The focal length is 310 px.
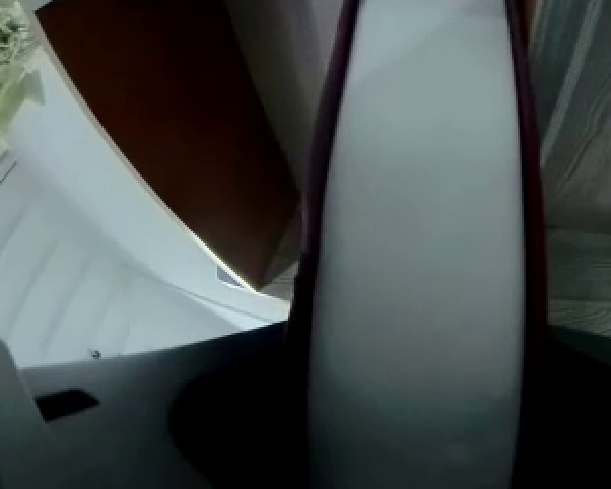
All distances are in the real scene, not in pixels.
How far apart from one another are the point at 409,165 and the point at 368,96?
25mm

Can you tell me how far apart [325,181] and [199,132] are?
186 millimetres

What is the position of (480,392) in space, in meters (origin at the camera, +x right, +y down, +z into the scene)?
(0.040, 0.040, 0.069)

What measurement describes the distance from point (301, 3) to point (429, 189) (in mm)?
194

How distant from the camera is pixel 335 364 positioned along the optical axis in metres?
0.082

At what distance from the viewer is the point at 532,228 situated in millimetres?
65

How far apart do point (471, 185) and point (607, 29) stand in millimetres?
169

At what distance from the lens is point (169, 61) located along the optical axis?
192 millimetres

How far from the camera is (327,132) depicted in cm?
8.5

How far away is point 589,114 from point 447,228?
19.8 cm

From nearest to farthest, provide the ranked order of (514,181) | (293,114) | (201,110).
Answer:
(514,181) → (201,110) → (293,114)

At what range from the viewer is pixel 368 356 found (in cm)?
7.9

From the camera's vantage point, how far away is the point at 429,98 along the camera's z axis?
0.076 m

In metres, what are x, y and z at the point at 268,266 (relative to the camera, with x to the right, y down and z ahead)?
(-0.040, 0.025, 0.363)

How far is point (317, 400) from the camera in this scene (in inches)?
3.29

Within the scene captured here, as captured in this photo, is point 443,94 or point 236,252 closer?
point 443,94

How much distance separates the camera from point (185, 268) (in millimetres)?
1392

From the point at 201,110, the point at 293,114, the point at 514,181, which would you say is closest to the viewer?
the point at 514,181

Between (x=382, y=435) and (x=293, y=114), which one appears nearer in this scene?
(x=382, y=435)

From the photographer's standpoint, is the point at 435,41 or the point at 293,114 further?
the point at 293,114

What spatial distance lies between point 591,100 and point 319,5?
0.699ft

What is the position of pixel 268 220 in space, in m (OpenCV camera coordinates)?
(-0.039, -0.025, 0.346)

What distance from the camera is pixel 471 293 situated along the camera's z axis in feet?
0.231
